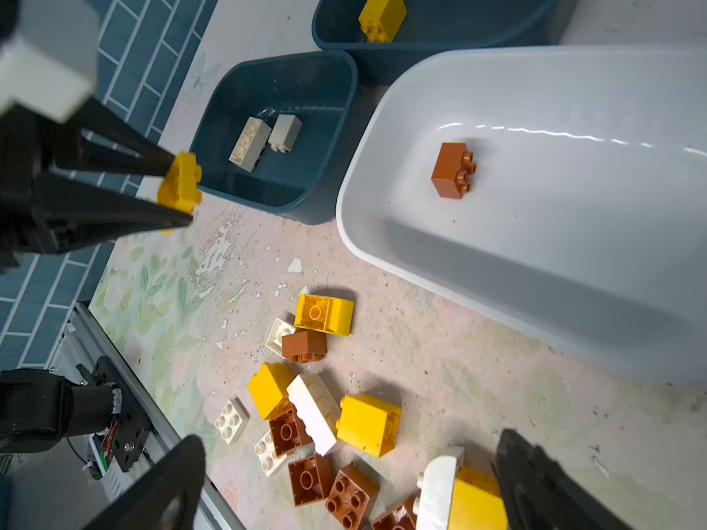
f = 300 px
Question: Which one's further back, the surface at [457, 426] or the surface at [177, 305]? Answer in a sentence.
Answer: Of the surface at [457, 426] and the surface at [177, 305], the one with the larger depth is the surface at [177, 305].

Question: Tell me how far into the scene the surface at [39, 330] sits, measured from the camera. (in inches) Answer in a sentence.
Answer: From the look of it, the surface at [39, 330] is 23.1 inches from the camera.

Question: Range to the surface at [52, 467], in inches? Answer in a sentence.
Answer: The camera sees the surface at [52, 467] at a depth of 19.8 inches.

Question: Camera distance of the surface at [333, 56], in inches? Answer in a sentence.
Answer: The range from the camera to the surface at [333, 56] is 12.0 inches.

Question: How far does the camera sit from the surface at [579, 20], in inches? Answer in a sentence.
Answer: Relative to the camera, the surface at [579, 20] sits at a depth of 10.3 inches.

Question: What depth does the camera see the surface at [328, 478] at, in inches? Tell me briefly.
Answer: The surface at [328, 478] is at a depth of 9.7 inches.

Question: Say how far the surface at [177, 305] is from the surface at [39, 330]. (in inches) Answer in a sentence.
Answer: The real-world distance between the surface at [177, 305] and the surface at [39, 330] is approximately 16.1 inches.

